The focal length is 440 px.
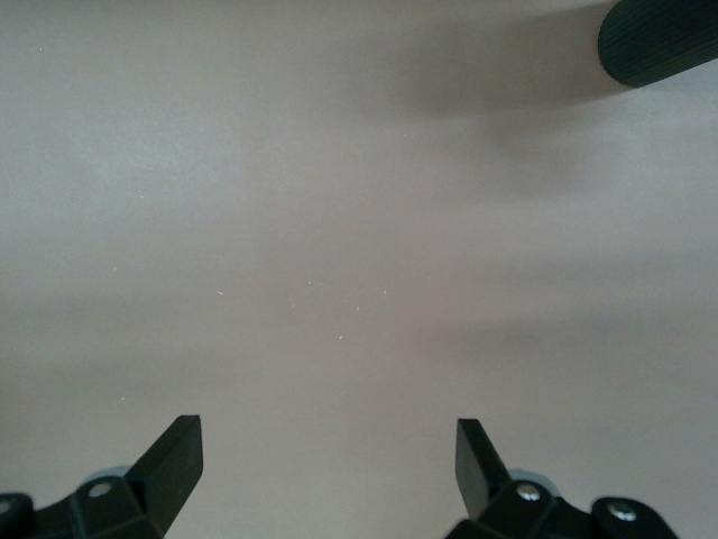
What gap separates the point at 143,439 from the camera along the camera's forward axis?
1.867 feet

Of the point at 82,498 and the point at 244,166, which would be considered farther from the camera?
the point at 244,166

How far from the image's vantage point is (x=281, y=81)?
0.483 m

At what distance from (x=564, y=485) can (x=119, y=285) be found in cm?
62.6

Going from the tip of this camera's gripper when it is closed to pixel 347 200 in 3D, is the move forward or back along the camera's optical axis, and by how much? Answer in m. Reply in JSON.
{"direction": "forward", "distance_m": 0.342}

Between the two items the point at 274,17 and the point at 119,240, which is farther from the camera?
the point at 119,240

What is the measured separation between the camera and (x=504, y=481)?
11.4 cm

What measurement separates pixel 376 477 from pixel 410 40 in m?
0.536

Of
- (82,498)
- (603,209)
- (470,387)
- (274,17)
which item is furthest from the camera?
(470,387)

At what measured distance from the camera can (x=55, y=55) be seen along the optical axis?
0.483 metres

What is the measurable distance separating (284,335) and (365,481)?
22.6 centimetres

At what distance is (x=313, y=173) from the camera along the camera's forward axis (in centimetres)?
50.1

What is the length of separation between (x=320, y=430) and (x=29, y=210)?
0.446 m

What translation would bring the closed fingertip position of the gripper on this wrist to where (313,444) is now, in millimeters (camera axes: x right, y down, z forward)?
(-52, 165, 401)

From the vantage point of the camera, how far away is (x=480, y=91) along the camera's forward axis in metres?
0.481

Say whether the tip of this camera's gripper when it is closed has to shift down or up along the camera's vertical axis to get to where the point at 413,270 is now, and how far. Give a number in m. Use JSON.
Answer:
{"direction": "up", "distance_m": 0.061}

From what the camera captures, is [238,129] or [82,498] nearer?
[82,498]

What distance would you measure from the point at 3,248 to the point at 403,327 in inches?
19.56

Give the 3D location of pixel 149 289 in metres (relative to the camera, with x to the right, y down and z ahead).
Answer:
(-0.260, 0.022, 0.530)

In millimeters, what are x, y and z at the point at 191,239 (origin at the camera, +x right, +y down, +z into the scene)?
(-204, -38, 518)

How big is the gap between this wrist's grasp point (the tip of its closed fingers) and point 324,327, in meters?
0.372

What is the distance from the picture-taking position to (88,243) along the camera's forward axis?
20.53 inches

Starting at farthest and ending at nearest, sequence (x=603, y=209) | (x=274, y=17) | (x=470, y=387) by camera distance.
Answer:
(x=470, y=387) > (x=603, y=209) > (x=274, y=17)

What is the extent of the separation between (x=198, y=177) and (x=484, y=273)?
1.164 ft

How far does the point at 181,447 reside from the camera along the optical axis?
0.132 metres

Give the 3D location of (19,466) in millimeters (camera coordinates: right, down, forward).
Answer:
(-460, 262, 579)

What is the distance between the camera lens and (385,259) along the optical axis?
0.517 meters
